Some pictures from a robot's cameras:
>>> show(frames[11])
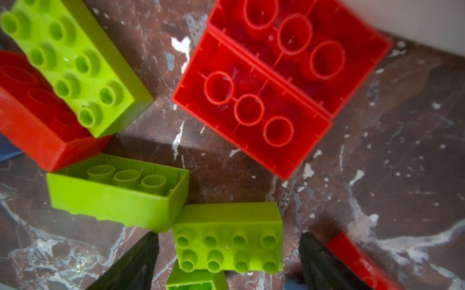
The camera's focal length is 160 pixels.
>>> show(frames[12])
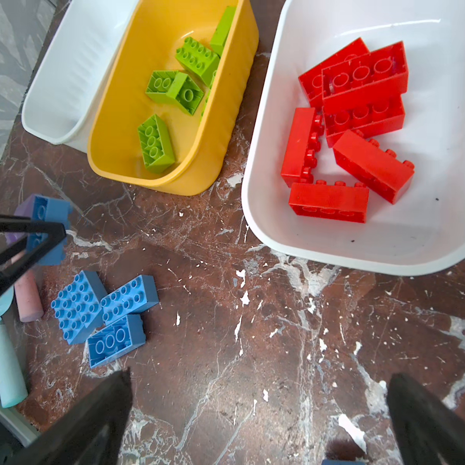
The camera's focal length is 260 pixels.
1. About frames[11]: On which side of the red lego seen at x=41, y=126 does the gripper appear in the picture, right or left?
Right.
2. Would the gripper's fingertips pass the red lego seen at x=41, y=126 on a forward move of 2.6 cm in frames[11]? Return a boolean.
True
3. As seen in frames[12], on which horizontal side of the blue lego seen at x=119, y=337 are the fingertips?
Right.
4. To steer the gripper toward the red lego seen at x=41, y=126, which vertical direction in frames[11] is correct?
Up.
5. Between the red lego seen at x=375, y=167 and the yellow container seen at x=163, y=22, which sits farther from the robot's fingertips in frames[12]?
The yellow container.
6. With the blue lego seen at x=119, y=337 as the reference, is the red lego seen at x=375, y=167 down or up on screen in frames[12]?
Up.
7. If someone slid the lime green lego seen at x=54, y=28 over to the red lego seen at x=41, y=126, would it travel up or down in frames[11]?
Down.
